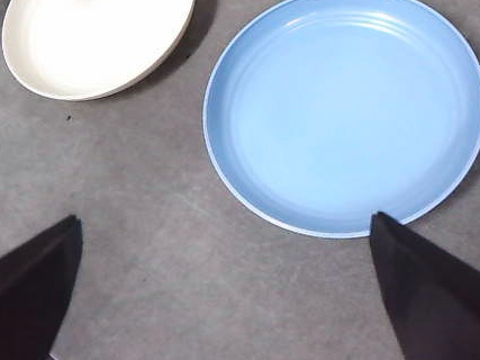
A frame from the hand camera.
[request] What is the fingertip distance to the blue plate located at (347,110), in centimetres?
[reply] ~27.6 centimetres
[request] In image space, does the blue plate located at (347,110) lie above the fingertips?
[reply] yes
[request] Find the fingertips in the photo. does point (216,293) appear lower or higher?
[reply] lower
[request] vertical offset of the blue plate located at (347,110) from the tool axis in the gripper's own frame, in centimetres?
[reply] down 6.8 centimetres
